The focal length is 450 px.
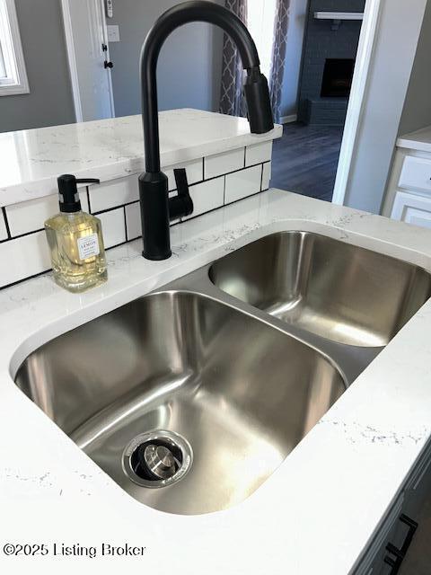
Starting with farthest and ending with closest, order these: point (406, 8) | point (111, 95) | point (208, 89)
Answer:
point (208, 89) → point (111, 95) → point (406, 8)

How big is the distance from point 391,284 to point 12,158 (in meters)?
0.77

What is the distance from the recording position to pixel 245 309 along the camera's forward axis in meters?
0.74

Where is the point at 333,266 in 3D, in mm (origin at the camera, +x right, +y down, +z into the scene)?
(263, -47, 993)

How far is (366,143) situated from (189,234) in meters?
1.39

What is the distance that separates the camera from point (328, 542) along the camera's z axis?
0.39 meters

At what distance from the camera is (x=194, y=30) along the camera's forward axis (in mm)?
4195

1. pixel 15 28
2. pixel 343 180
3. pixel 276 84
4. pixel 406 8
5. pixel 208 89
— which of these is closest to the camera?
pixel 406 8

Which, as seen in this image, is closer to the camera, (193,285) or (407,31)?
(193,285)

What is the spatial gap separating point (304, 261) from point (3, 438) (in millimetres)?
732

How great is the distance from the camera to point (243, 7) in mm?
4605

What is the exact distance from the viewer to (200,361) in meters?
0.83

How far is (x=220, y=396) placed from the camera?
2.65 ft

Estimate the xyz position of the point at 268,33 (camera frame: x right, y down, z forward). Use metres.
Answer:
(0.64, -3.08, 5.41)

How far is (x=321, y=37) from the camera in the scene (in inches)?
234

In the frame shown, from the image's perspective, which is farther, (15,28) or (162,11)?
(162,11)

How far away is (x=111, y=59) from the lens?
3553 mm

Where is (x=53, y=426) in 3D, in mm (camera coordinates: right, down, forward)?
(-180, 154, 494)

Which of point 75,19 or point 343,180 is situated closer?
point 343,180

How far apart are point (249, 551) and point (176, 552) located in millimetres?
62

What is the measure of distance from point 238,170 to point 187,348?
0.46 m

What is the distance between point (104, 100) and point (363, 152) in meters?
2.00

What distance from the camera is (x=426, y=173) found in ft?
6.14
